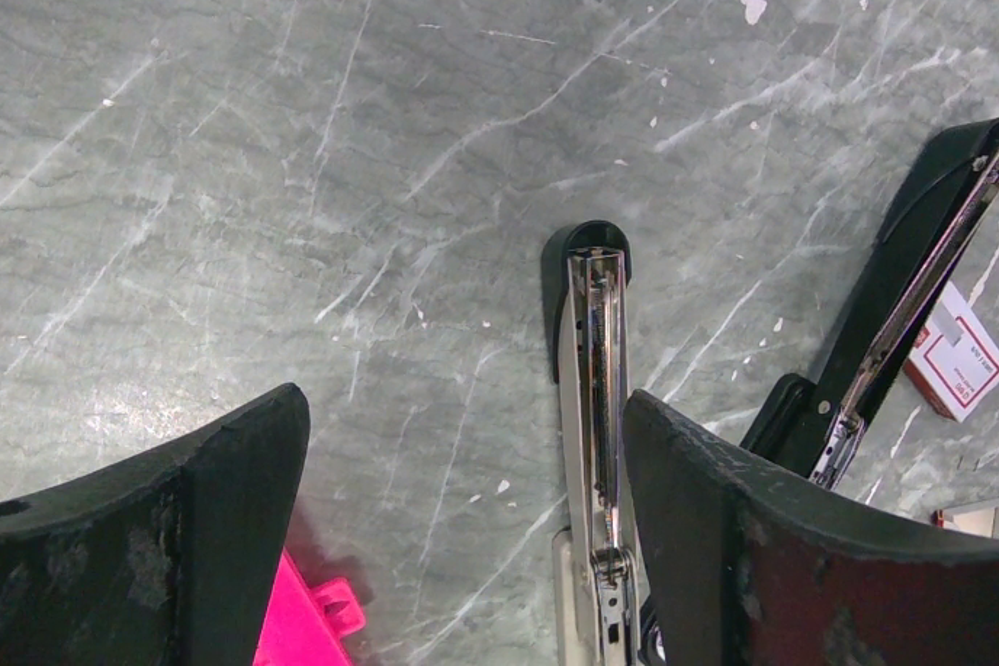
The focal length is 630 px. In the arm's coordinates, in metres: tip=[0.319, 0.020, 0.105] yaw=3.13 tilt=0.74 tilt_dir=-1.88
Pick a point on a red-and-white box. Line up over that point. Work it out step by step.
Red-and-white box: pixel (954, 364)
Going straight down, the gripper lands at: (409, 321)
Error right in the image ≈ 0.262 m
Error up in the image ≈ -0.029 m
Image right, in the arm's axes = (cos(yaw), sin(yaw)) = (cos(3.13), sin(3.13)) = (-1.000, 0.012)
Image up, in the arm's axes = (-sin(yaw), cos(yaw)) = (-0.012, -1.000)
Move = error right × image right + error up × image up = 0.262 × (-1.000, 0.012) + (-0.029) × (-0.012, -1.000) = (-0.262, 0.032) m
Goal = tip + move = (0.319, 0.020) + (-0.262, 0.032) = (0.057, 0.052) m
Length of the move = √((-0.262)² + 0.032²) = 0.264 m
Lined up to begin with (within 0.02 m)? 0.264 ≥ 0.02, so no
